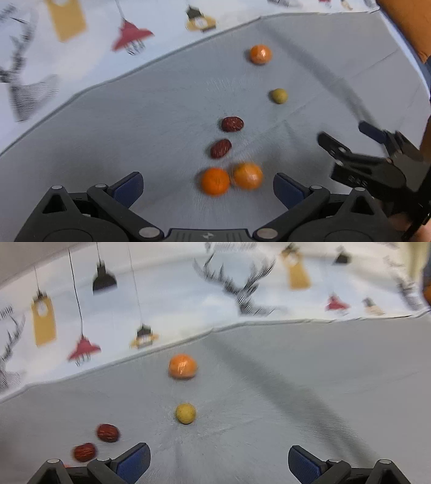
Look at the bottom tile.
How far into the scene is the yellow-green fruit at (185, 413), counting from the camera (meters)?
0.279 m.

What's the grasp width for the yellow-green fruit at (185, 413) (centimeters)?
2.8 cm.

